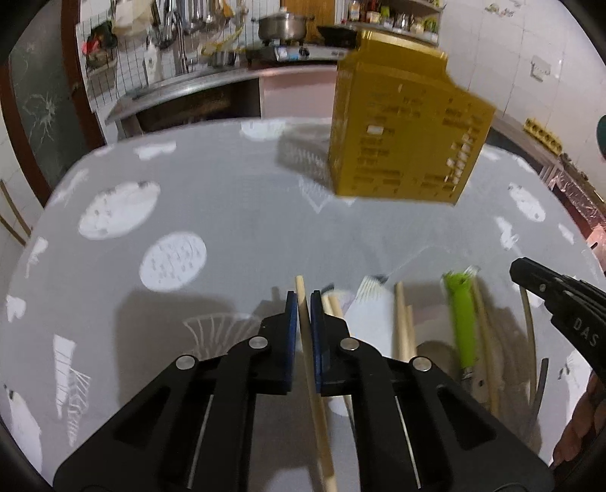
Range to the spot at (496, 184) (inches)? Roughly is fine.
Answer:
11 in
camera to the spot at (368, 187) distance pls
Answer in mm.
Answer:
221 mm
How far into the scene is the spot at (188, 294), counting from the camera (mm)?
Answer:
152 mm
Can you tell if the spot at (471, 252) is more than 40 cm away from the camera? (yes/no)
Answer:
No
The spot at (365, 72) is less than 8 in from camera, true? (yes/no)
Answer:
Yes
